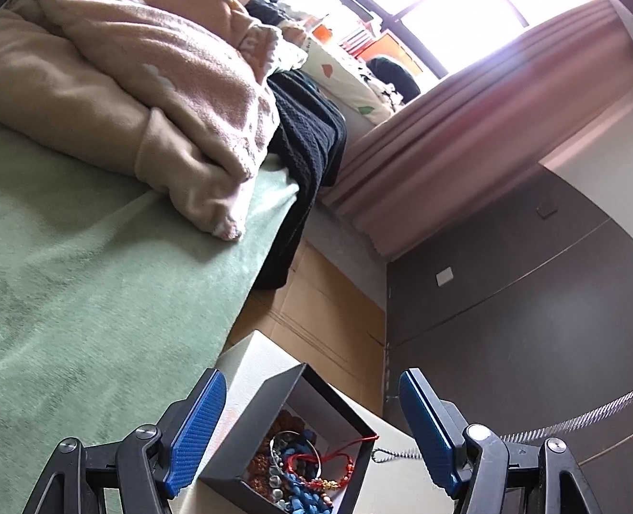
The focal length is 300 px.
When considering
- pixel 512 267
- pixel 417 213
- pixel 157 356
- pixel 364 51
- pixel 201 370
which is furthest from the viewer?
pixel 364 51

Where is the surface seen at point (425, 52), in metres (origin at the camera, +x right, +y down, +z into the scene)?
(0.848, -1.647, 1.808)

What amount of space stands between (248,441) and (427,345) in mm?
1089

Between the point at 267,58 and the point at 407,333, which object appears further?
the point at 407,333

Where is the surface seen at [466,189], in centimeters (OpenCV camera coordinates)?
(77.7, -36.9, 137.2)

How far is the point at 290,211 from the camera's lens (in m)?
0.608

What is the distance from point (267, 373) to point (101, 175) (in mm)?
260

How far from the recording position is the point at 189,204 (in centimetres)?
27.7

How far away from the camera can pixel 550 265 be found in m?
0.862

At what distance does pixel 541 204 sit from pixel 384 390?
1.129m

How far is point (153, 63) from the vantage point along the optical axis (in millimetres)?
234

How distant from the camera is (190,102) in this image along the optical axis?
0.264 meters

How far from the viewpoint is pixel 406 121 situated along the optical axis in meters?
1.254

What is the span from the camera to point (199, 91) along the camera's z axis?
27.6cm

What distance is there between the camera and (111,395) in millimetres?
149

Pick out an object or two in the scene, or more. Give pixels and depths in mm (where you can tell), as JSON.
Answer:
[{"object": "green bed", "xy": [44, 296]}, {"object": "white worktop", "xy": [404, 511], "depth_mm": 257}, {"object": "jewelry box", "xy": [288, 454], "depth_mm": 190}]

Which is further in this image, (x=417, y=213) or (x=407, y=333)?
(x=417, y=213)

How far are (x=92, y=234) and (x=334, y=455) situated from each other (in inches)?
11.13
